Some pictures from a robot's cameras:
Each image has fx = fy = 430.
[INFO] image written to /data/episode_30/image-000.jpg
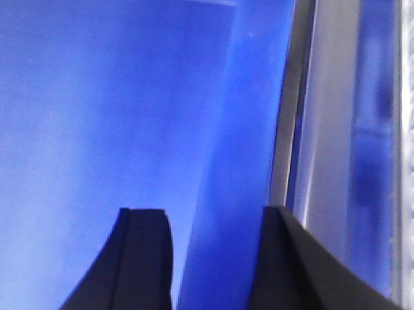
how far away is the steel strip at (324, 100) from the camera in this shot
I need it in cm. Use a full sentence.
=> The steel strip at (324, 100) is at a depth of 29.6 cm.
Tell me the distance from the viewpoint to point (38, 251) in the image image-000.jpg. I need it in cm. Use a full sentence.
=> Measured from the camera, point (38, 251) in the image image-000.jpg is 26.0 cm away.
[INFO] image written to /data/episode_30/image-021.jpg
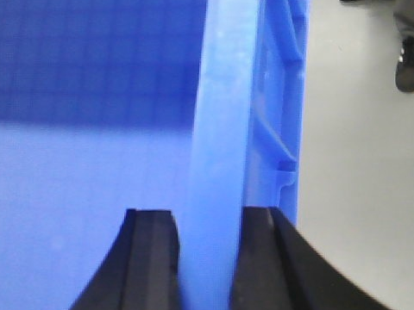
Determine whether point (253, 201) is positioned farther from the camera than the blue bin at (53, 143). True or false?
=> false
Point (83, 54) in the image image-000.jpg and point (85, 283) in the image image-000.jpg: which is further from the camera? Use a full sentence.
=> Of point (83, 54) in the image image-000.jpg and point (85, 283) in the image image-000.jpg, the one sitting further away is point (83, 54) in the image image-000.jpg.
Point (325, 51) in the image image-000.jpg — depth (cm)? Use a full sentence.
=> Point (325, 51) in the image image-000.jpg appears at a camera distance of 31.3 cm.
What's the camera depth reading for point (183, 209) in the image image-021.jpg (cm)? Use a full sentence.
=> From where the picture was taken, point (183, 209) in the image image-021.jpg is about 32.3 cm away.
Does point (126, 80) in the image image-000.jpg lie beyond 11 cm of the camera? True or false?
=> true
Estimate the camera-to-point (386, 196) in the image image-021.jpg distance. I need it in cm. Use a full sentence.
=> The range from the camera to point (386, 196) in the image image-021.jpg is 127.9 cm.
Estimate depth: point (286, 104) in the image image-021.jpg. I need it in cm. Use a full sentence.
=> The estimated depth of point (286, 104) in the image image-021.jpg from the camera is 27.1 cm.
